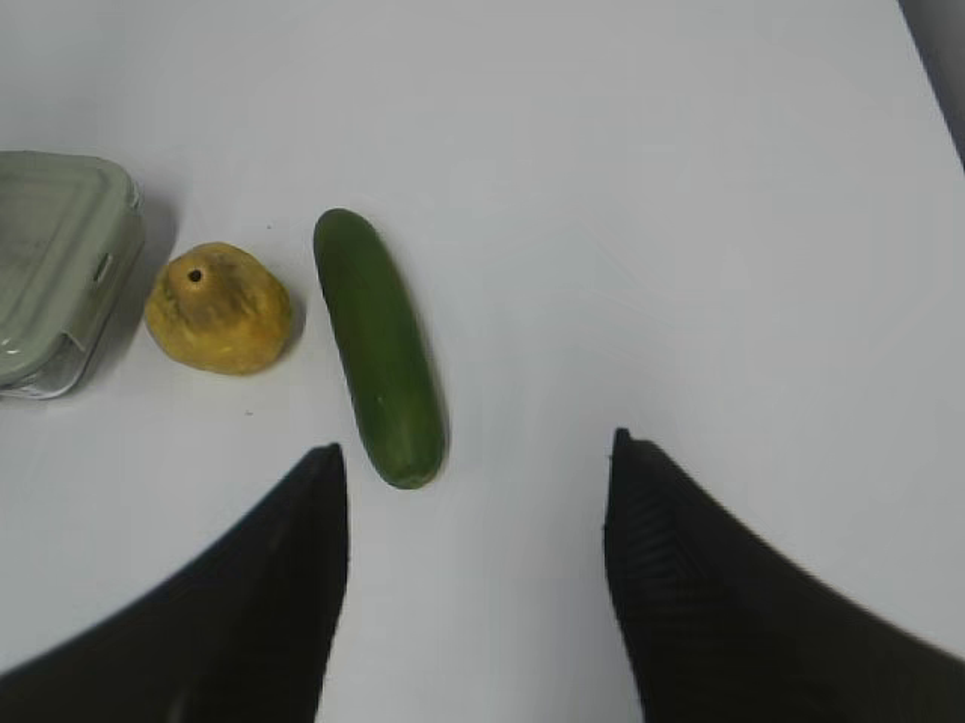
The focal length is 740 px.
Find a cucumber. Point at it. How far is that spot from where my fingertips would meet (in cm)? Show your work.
Where the fingertips would meet: pixel (478, 489), depth ~ 12.1 cm
Cucumber: pixel (400, 417), depth ~ 35.1 cm
Ahead = object depth - fingertip depth = 35.1 - 12.1 = 23.0 cm
Right of the fingertips ~ -4.0 cm
Down from the fingertips ~ 1.4 cm
Total distance = sqrt(ahead**2 + right**2 + down**2) = sqrt(23.0**2 + (-4.0)**2 + 1.4**2) = 23.4 cm
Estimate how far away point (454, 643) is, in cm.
33.6
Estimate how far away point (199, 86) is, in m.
0.526
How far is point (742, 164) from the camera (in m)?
0.483
